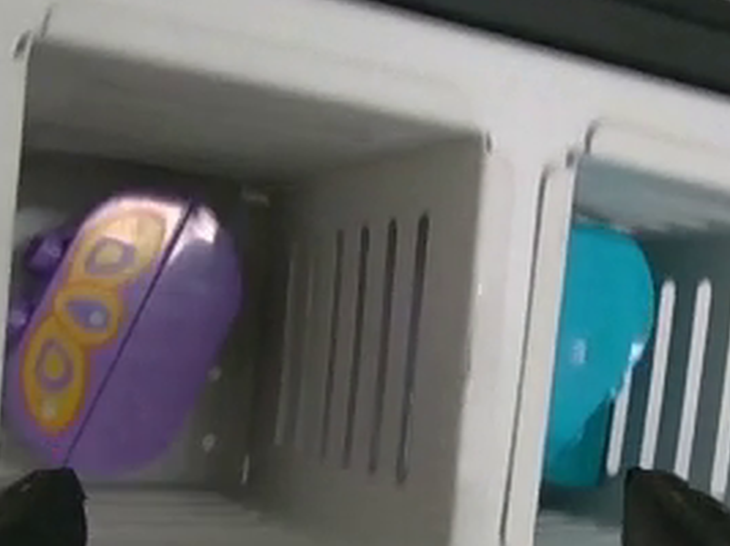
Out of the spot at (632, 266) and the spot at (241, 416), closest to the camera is the spot at (632, 266).
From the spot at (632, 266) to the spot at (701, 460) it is 0.051 metres.
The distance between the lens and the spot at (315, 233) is 0.244 metres.
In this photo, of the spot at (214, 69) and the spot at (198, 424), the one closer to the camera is the spot at (214, 69).
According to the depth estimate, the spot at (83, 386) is 0.221 metres from the camera.
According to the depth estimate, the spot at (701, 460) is 0.251 metres from the camera.
